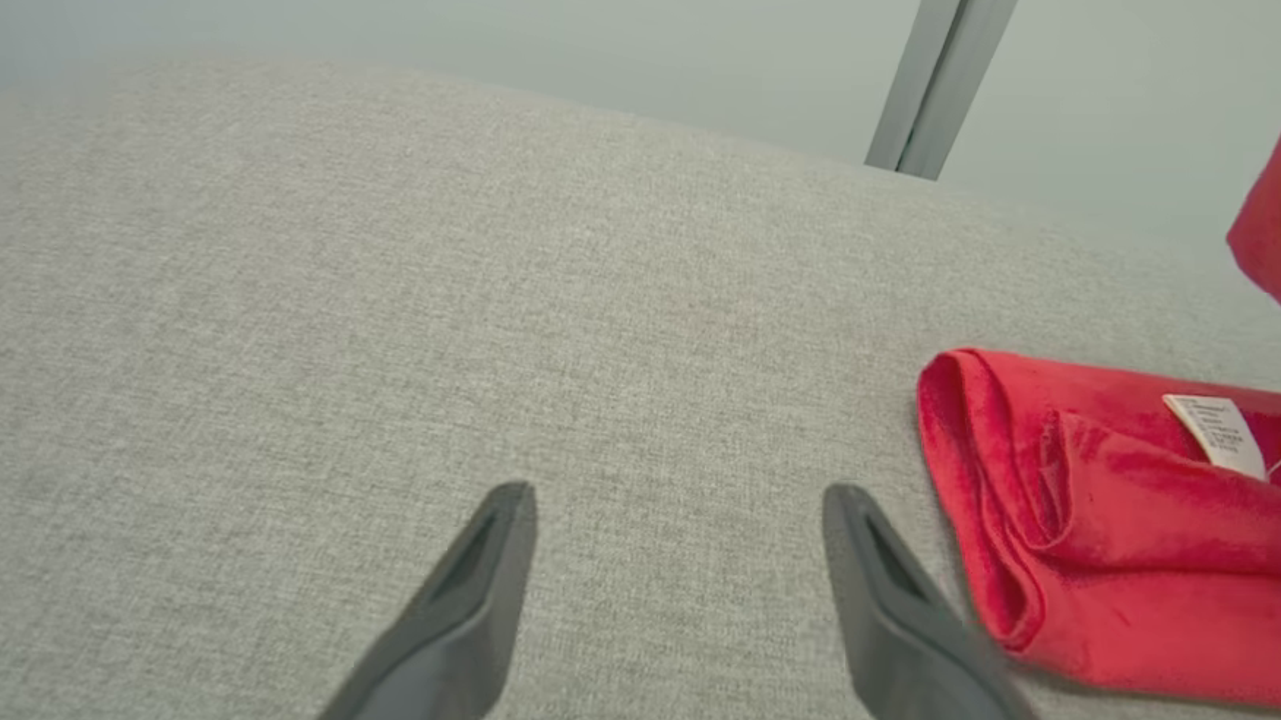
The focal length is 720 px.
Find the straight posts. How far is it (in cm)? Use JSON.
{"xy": [936, 70], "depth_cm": 63.3}
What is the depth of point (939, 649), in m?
0.08
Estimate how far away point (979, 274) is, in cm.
30.4
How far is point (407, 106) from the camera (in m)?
0.34
